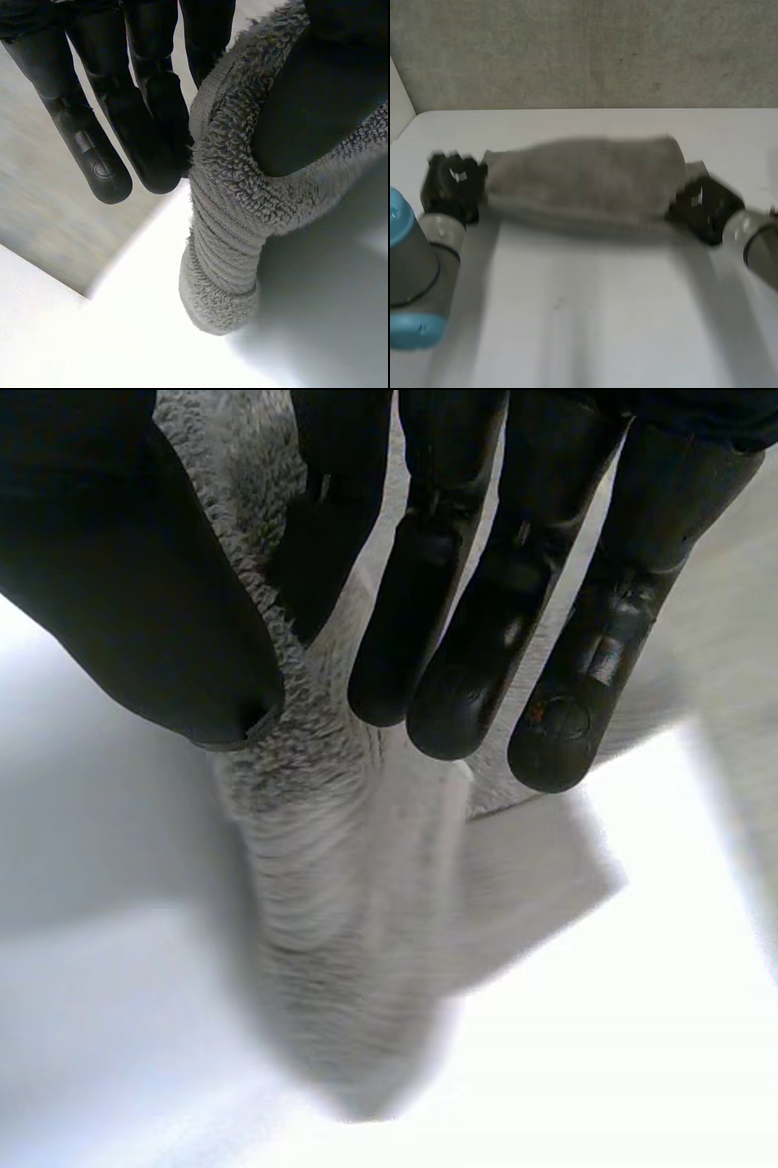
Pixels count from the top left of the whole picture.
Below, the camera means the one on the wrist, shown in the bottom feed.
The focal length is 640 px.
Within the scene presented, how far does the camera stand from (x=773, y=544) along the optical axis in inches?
22.28

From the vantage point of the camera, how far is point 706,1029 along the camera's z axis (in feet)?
1.39

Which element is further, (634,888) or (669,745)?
(669,745)

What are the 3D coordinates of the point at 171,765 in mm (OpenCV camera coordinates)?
(-67, -4, 193)

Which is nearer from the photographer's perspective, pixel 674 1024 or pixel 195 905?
pixel 195 905

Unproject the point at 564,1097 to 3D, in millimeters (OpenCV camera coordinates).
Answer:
(78, 141, 287)

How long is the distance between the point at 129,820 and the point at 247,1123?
9.3 cm

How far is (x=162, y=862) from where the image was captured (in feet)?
0.60

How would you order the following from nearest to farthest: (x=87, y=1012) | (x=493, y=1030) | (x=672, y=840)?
(x=87, y=1012), (x=493, y=1030), (x=672, y=840)

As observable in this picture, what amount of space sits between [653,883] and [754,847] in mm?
219

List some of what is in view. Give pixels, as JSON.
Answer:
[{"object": "cloth", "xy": [330, 859]}]

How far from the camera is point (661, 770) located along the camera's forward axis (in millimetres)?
530

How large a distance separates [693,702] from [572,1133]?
0.46 meters

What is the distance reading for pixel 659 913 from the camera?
42.8 centimetres

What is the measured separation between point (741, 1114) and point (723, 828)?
266 mm

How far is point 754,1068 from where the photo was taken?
46.4 centimetres

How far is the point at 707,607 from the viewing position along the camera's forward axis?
60.3cm

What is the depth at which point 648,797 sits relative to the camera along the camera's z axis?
0.49 m
